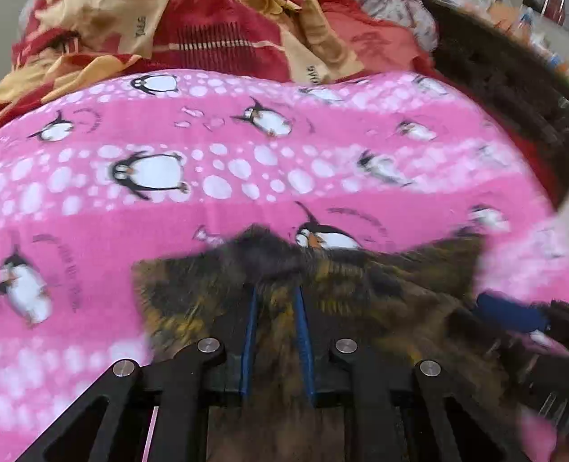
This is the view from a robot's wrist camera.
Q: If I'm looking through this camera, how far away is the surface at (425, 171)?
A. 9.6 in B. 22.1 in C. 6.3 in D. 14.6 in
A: A.
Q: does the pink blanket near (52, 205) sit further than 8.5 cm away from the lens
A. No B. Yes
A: B.
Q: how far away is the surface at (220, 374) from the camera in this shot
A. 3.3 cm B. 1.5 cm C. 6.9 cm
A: C.
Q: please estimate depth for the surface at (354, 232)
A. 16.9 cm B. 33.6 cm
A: A.
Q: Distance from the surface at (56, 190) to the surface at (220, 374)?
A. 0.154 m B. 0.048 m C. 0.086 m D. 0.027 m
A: A.
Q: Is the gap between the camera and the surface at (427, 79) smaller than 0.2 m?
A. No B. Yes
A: A.
